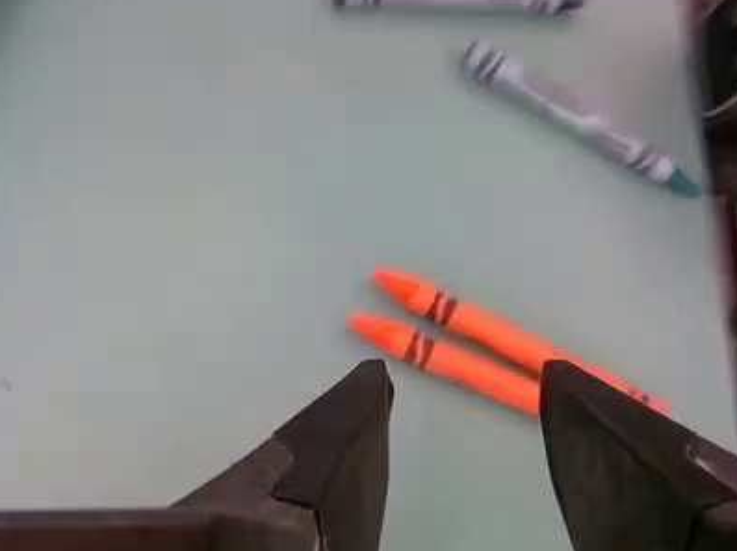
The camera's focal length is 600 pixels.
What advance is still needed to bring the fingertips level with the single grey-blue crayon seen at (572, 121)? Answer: 11.1 centimetres.
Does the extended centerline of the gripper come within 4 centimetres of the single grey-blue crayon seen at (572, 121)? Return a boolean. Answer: False
